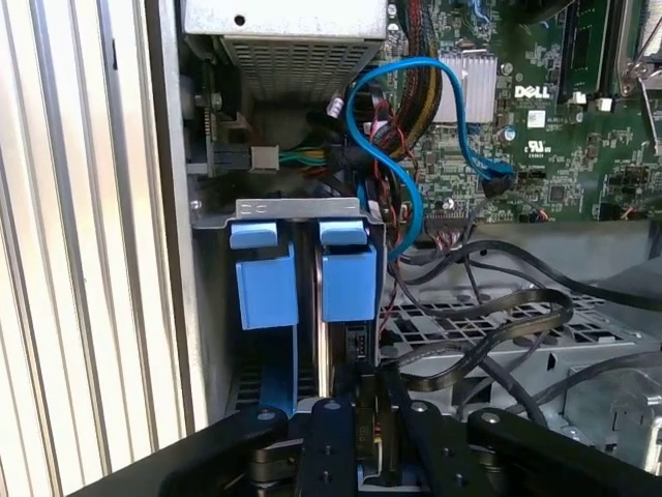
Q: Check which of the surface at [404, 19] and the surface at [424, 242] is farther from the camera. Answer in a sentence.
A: The more distant is the surface at [424, 242].
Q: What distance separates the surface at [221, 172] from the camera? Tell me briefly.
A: Close to 15.6 cm.
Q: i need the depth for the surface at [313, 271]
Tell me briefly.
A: Somewhere near 16.4 cm.
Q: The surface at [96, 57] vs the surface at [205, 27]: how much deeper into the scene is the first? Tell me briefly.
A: About 13.8 cm further away.
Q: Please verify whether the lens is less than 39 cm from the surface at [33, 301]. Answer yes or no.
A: yes
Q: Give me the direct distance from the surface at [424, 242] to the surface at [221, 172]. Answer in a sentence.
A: It's about 18.4 cm.
